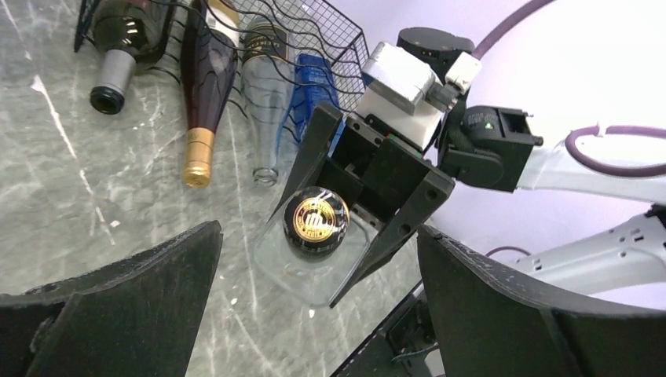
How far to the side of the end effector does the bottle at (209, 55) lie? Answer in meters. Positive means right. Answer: -0.150
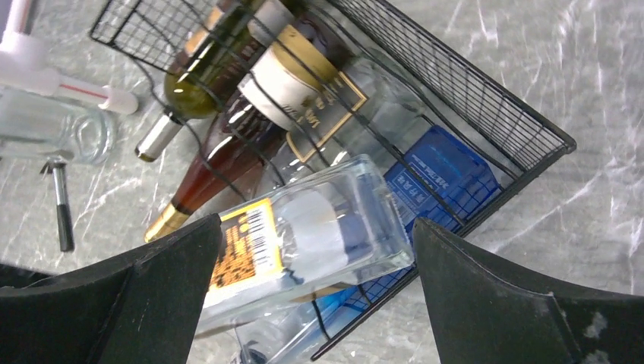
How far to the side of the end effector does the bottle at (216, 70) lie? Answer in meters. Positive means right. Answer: -0.119
